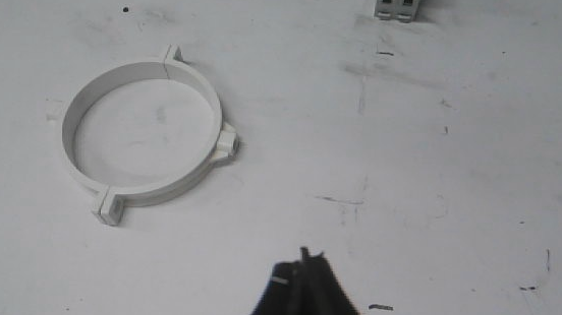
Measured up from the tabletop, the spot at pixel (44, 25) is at 0.0 centimeters.
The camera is 33.1 centimeters above the tabletop.
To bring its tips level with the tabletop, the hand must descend 21.4 centimeters.
